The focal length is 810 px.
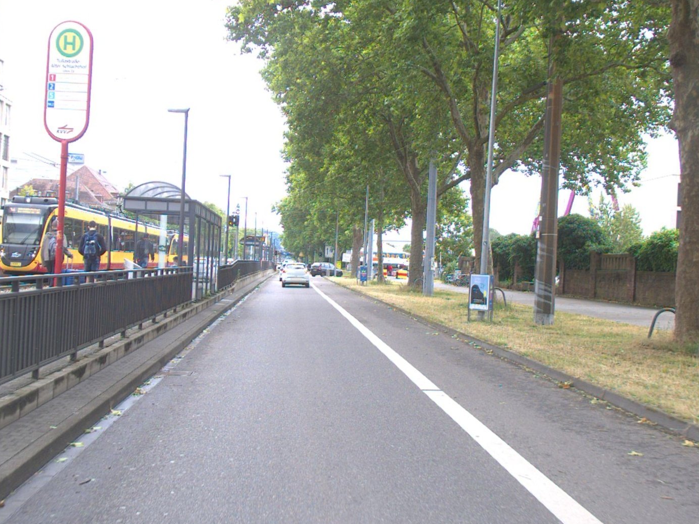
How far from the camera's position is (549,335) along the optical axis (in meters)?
17.9

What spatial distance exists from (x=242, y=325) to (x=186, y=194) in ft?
13.5

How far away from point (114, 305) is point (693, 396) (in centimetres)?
737

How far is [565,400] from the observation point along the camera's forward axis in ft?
31.8

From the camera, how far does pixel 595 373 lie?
11269mm

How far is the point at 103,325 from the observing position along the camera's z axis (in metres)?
10.4

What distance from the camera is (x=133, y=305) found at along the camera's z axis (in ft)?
41.0

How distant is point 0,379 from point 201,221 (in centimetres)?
1571

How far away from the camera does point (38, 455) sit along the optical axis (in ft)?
19.3

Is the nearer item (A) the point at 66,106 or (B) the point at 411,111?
(A) the point at 66,106

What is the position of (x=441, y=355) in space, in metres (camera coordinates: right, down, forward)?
(1.57, 1.54, 14.14)

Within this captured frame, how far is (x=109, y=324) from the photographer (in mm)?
10825

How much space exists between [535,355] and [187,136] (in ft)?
34.3

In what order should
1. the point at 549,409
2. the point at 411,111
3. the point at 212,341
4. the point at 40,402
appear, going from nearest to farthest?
the point at 40,402, the point at 549,409, the point at 212,341, the point at 411,111

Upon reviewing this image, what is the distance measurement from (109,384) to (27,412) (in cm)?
224

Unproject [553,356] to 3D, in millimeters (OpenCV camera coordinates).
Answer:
(3220, 1422, 13093)

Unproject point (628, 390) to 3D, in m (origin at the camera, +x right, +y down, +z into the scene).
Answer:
(3.21, 1.41, 9.59)

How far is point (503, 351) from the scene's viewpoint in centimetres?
1429

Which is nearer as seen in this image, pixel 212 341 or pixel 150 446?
pixel 150 446

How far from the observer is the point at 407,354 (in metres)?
14.2

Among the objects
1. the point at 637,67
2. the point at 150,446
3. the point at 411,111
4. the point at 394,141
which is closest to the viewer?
the point at 150,446

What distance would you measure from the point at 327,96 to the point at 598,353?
16.8m

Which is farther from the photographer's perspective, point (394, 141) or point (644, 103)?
point (394, 141)
